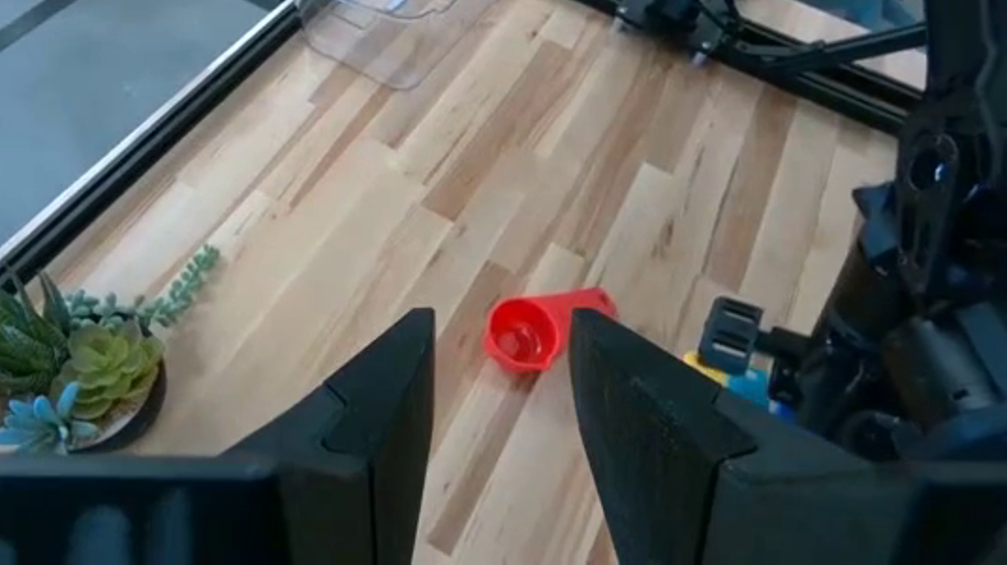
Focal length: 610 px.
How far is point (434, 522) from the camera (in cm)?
44.1
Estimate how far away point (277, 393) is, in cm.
47.7
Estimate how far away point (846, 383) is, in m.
0.35
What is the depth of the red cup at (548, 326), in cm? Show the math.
Physical span ~ 5.5 cm
Edge pixels: (545, 295), (553, 360)
Span in pixels = sqrt((553 - 545)**2 + (360 - 295)**2) = 65 px
Distance = focal length * physical span / span in pixels = 610 * 5.5 / 65 = 51.6 cm
